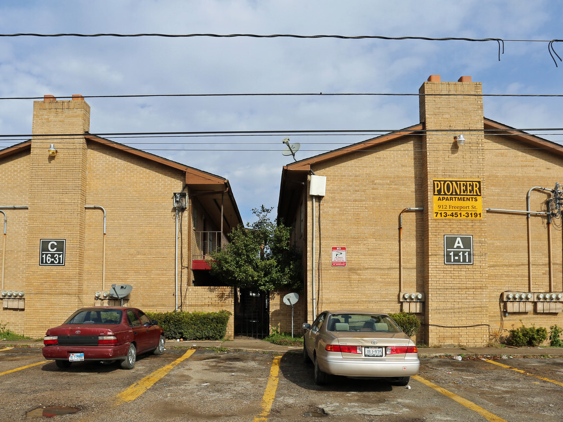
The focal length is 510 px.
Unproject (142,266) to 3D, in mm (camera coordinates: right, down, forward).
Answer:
(-4690, 1887, 17308)

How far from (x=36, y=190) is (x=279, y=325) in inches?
367

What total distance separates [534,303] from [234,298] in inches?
395

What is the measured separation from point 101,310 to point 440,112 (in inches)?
454

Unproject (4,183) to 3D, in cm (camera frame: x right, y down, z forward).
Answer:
(-968, -94, 1801)

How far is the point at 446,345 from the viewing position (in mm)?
15502

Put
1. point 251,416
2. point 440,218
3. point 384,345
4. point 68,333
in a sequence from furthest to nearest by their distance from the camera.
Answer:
point 440,218, point 68,333, point 384,345, point 251,416

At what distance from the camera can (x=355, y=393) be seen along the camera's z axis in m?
8.81

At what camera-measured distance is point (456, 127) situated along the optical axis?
16168mm

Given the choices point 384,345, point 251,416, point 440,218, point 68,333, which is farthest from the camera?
point 440,218

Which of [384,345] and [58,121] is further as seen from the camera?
[58,121]

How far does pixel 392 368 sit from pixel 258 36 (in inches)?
268

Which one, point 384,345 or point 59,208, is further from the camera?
point 59,208

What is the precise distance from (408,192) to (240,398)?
32.9ft

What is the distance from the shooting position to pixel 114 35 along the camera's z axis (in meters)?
10.3

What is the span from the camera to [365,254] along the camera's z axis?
53.4 feet

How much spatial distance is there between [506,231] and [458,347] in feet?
13.6

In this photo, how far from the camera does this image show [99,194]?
698 inches

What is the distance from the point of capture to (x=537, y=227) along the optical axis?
1665 centimetres

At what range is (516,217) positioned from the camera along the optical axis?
1661 centimetres

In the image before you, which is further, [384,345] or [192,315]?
[192,315]

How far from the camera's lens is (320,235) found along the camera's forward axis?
16.3 meters

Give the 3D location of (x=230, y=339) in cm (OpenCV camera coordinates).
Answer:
(-168, 421, 1680)
